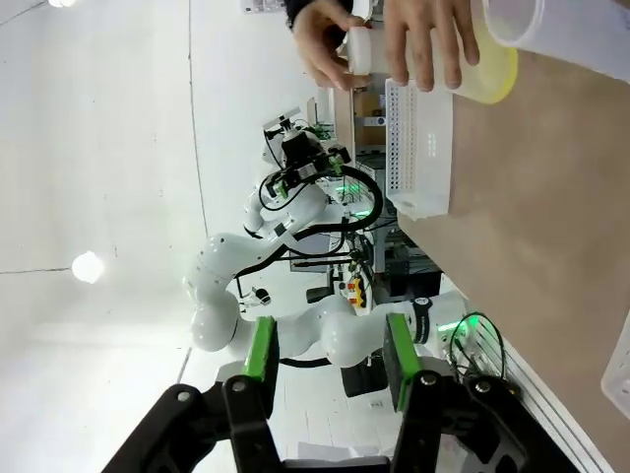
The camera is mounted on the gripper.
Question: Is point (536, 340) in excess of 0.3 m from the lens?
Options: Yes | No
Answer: Yes

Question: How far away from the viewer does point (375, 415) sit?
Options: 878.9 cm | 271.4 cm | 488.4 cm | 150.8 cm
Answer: 271.4 cm

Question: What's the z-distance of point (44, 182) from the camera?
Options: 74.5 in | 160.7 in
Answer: 160.7 in

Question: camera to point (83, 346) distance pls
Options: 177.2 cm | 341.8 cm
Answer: 341.8 cm

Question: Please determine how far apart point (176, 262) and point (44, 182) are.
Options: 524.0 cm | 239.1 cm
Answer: 239.1 cm

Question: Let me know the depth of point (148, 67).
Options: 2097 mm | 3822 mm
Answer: 3822 mm

